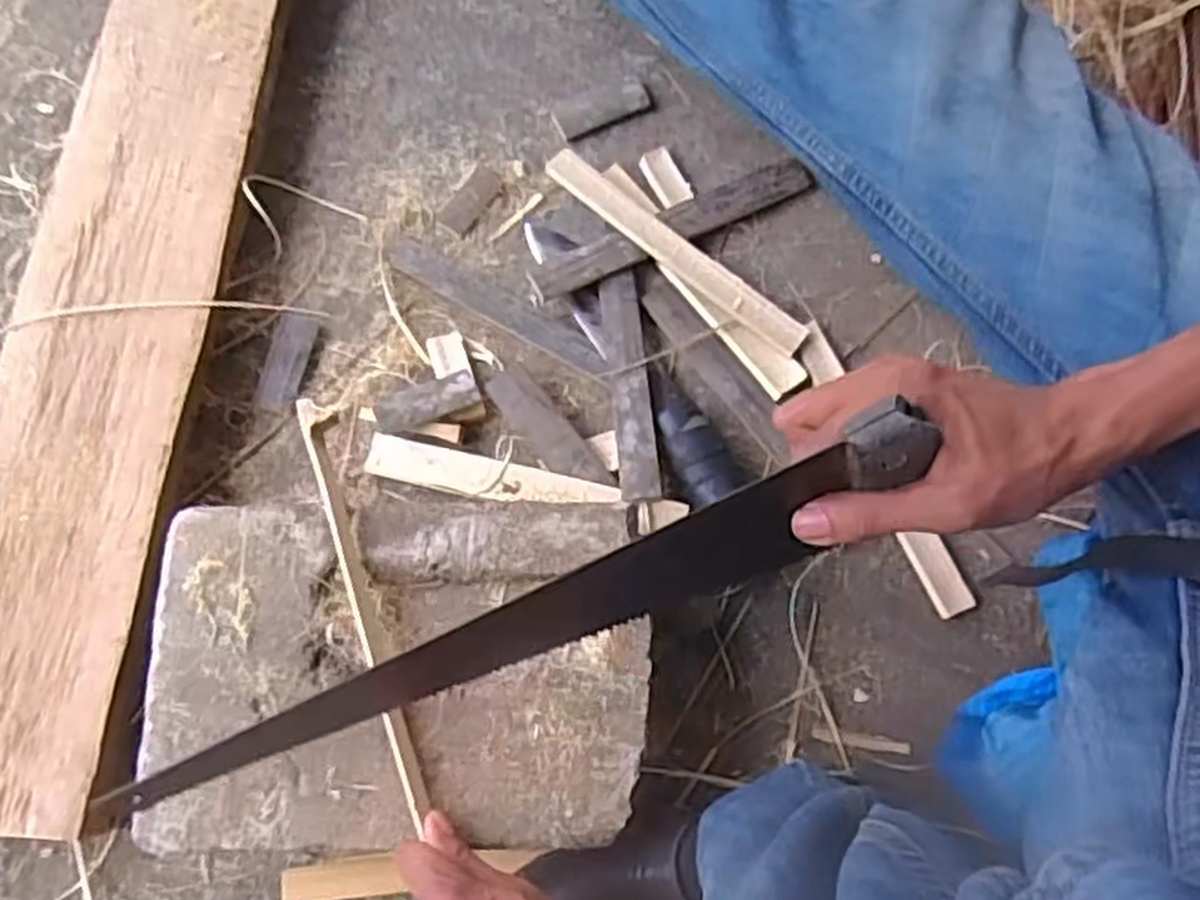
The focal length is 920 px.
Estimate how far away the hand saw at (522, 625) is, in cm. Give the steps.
Edge pixels: (123, 819), (926, 415)
Actual size ≈ 39.4 cm
Size in pixels = √((926 - 123)² + (819 - 415)²) = 899 px
Distance from the camera = focal length · actual size / size in pixels = 920 · 39.4 / 899 = 40.3 cm
